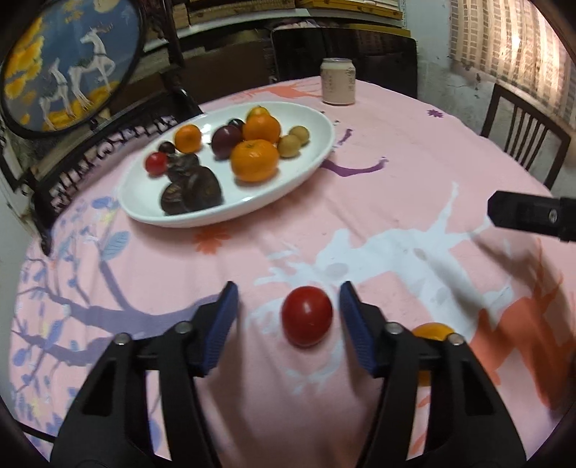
Q: i need the depth for the red tomato seen at (306, 316)
A: 10.3 cm
B: 19.7 cm
C: 37.8 cm
D: 5.4 cm
A: A
Q: open gripper how much for the red tomato seen at (306, 316)?
A: 1.4 cm
B: 2.7 cm
C: 5.3 cm
D: 10.3 cm
A: B
Q: Judging from the image, how far is the red tomato seen at (306, 316) from the white dish seen at (309, 169)?
A: 10.8 cm
B: 6.7 cm
A: A
